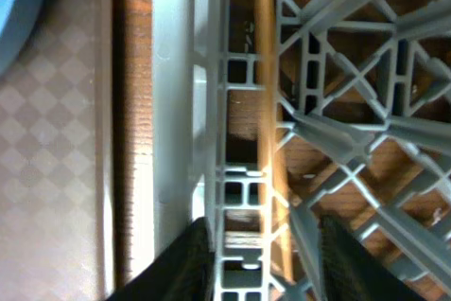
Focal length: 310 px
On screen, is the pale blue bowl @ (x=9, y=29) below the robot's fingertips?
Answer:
no
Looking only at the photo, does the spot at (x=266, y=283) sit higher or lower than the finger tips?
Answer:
lower
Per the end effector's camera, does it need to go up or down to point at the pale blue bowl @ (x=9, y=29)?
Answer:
up
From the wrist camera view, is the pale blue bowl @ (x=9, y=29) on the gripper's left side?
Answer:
yes
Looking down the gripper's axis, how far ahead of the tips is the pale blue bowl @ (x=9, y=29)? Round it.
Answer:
0.06 m
